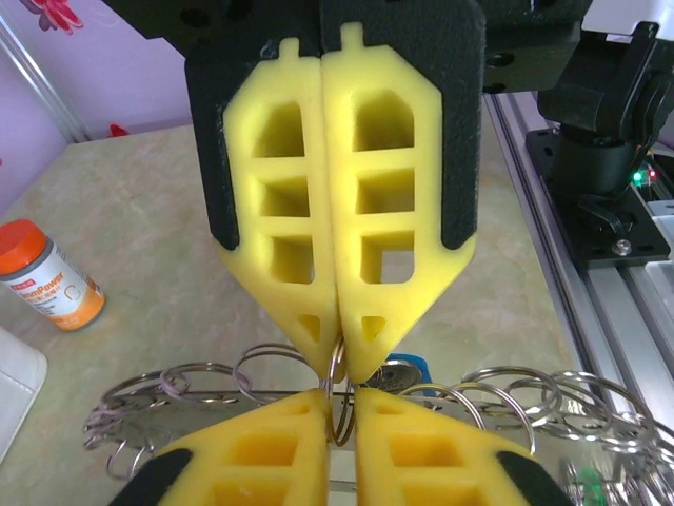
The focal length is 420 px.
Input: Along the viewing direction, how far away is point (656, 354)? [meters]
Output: Approximately 0.283 meters.
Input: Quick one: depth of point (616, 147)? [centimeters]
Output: 32.8 centimeters from the camera.
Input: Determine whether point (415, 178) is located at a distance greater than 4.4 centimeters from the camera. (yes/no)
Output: Yes.
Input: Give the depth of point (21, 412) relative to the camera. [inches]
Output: Around 13.6 inches.
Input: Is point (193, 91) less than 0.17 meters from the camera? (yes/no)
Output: Yes.
